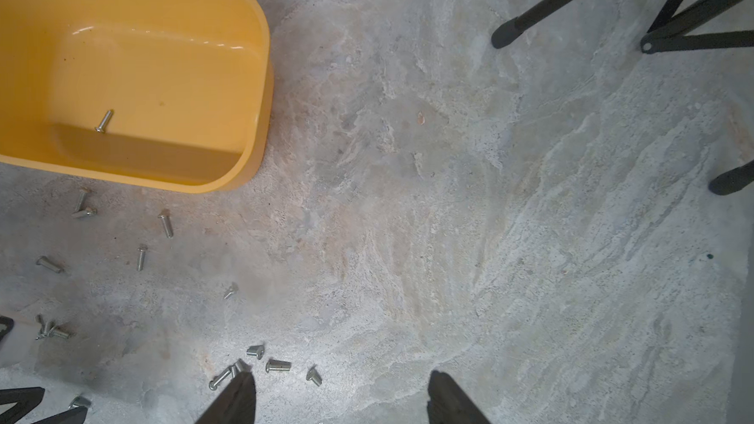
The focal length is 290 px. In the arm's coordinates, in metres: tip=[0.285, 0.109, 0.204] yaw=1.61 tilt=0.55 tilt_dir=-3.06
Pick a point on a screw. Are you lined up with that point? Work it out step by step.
Screw: pixel (43, 260)
Going straight down, the gripper lands at: (347, 292)
Error right in the picture ≈ -0.315 m
Error up in the picture ≈ 0.028 m
Picture right, in the arm's axes = (cos(yaw), sin(yaw)) = (cos(1.61), sin(1.61)) = (-0.039, 0.999)
Picture up, in the arm's axes = (-sin(yaw), cos(yaw)) = (-0.999, -0.039)
Move = error right × picture right + error up × picture up = -0.315 × (-0.039, 0.999) + 0.028 × (-0.999, -0.039) = (-0.016, -0.316) m
Goal = tip + move = (0.285, 0.109) + (-0.016, -0.316) = (0.269, -0.207) m
Length of the move = √((-0.016)² + (-0.316)²) = 0.316 m
Lined up (within 0.02 m)? 0.316 ≥ 0.02, so no
